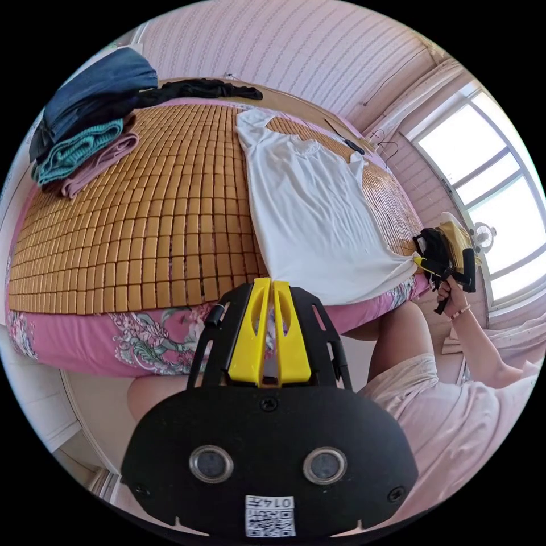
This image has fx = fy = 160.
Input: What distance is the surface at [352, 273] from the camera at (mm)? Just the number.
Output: 365
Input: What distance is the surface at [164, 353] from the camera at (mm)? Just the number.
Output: 198
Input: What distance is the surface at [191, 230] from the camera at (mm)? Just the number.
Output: 255
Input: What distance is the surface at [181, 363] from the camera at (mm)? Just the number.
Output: 205
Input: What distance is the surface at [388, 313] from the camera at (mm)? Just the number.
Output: 505
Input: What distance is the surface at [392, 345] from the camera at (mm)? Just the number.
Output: 405
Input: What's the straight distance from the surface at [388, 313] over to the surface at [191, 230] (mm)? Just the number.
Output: 658
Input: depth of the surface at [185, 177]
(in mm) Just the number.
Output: 275
